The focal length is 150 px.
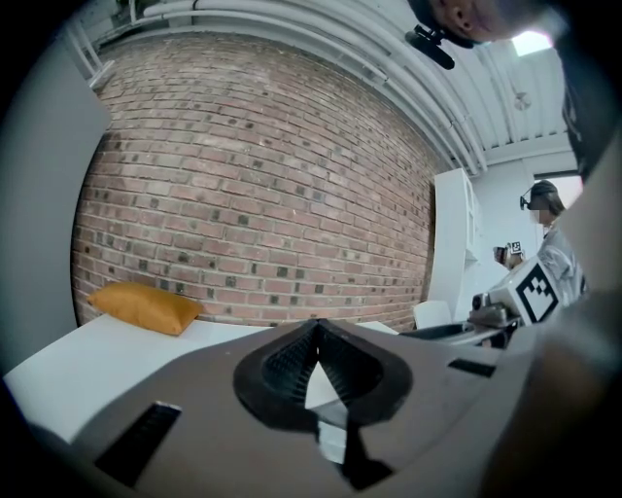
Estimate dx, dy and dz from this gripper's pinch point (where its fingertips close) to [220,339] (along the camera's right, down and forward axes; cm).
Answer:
(-30.8, 24.3, 27.4)

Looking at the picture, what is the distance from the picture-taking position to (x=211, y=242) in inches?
18.73

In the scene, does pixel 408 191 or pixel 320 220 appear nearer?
pixel 320 220

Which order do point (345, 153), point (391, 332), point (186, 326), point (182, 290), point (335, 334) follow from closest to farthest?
point (335, 334) → point (186, 326) → point (182, 290) → point (391, 332) → point (345, 153)

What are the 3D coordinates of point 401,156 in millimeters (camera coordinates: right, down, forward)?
(673, -699, 898)

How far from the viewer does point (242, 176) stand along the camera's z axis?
1.671 feet

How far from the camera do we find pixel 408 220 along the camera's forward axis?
91.2 centimetres

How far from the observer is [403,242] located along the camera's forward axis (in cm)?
89.1

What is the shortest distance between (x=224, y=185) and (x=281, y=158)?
0.261m

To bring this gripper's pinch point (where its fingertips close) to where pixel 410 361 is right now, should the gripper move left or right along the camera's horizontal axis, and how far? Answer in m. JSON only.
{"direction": "right", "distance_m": 0.032}

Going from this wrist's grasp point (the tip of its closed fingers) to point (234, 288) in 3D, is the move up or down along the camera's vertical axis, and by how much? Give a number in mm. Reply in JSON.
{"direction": "down", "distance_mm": 99}

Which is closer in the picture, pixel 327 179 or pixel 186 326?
pixel 186 326

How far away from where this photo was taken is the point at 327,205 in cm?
65.5

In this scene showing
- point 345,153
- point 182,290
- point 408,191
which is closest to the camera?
point 182,290

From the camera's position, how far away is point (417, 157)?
3.281 feet

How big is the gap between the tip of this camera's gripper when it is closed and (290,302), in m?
0.530

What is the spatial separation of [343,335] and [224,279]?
0.543 meters

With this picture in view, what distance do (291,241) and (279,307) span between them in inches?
11.08

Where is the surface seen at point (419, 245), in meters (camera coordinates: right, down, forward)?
(0.813, -0.023, 0.975)

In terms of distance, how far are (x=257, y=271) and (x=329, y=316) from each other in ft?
1.340

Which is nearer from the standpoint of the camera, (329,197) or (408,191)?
(329,197)

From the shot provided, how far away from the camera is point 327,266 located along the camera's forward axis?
2.175 ft

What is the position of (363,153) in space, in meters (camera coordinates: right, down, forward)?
(0.300, -0.560, 0.745)

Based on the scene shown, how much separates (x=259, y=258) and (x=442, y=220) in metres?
1.329

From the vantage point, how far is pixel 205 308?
1.528ft

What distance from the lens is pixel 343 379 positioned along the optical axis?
7.0cm

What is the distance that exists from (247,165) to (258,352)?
25.15 inches
